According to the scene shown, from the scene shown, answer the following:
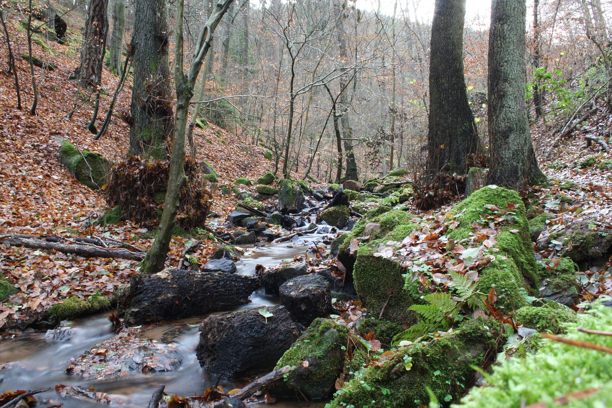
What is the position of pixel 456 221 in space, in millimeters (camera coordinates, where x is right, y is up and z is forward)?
(1767, -207, 4195)

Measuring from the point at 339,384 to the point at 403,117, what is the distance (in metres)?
18.9

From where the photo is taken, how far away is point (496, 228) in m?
3.92

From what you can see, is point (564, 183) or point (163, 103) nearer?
point (564, 183)

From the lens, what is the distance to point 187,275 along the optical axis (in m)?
5.30

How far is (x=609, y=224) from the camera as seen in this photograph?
175 inches

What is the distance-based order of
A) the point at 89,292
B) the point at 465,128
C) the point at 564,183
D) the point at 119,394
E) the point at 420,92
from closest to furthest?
the point at 119,394 → the point at 89,292 → the point at 564,183 → the point at 465,128 → the point at 420,92

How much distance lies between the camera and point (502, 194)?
447cm

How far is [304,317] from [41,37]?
22641 mm

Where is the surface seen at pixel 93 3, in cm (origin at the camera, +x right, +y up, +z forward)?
(-852, 803, 1436)

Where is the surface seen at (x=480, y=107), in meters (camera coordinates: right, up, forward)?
(5.46, 3.02, 11.20)

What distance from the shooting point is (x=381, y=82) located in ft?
64.7

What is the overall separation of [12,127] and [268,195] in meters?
8.93

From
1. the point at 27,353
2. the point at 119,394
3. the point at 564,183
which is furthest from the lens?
the point at 564,183

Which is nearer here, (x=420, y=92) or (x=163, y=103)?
(x=163, y=103)

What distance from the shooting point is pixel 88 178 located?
1075 cm

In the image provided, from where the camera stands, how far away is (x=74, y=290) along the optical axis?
17.7ft

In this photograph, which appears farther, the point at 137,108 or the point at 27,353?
the point at 137,108

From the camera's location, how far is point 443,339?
250 cm

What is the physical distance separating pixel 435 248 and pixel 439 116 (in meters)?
6.11

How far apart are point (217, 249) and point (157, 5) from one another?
670 centimetres

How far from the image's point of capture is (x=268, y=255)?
327 inches

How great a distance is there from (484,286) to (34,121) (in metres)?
14.6
